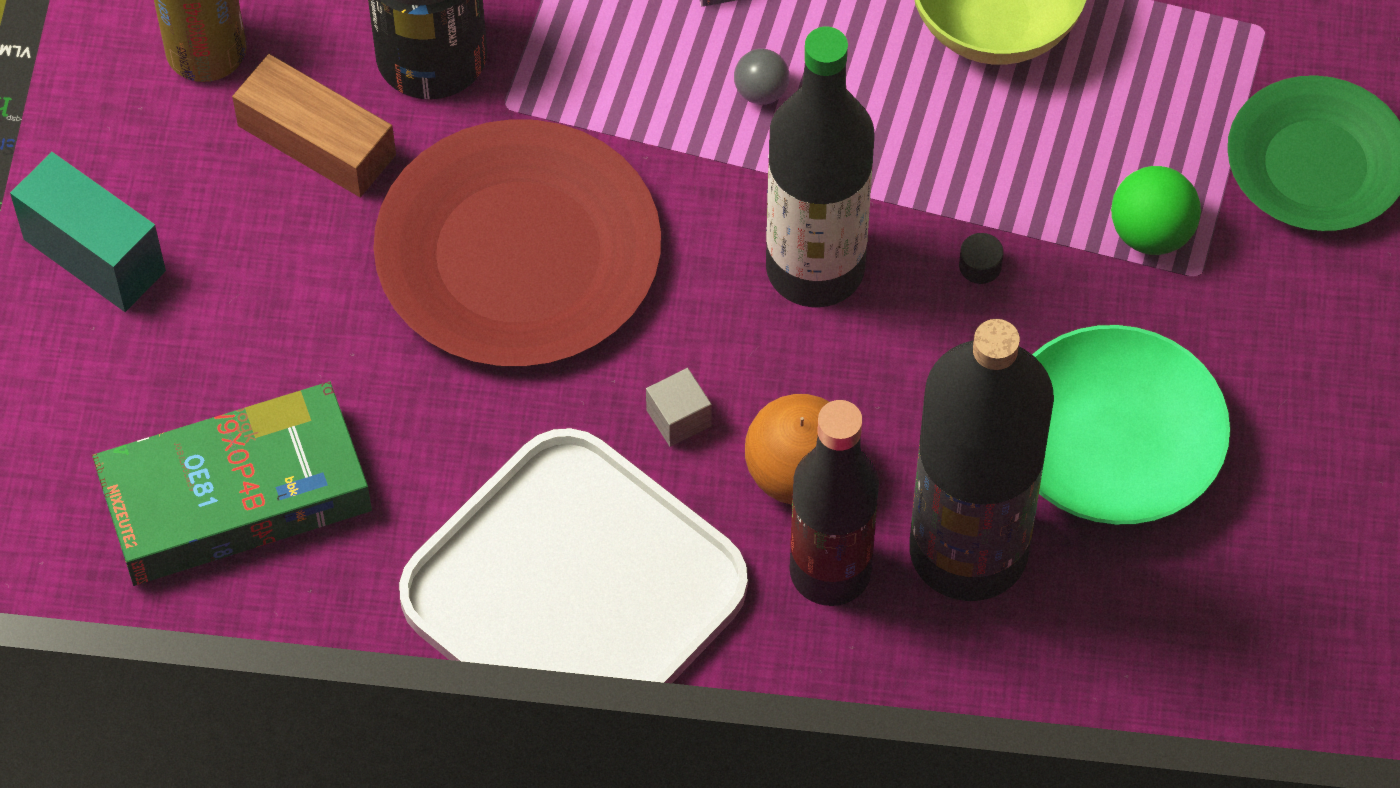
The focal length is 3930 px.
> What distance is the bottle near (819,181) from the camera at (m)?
2.82
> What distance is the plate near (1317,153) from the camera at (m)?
3.04
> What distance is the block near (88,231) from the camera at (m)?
2.93
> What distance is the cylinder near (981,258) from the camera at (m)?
2.97
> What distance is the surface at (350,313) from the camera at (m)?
2.98
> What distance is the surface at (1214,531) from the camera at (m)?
2.89
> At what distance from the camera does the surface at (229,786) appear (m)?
2.35
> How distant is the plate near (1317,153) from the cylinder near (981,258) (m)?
0.28
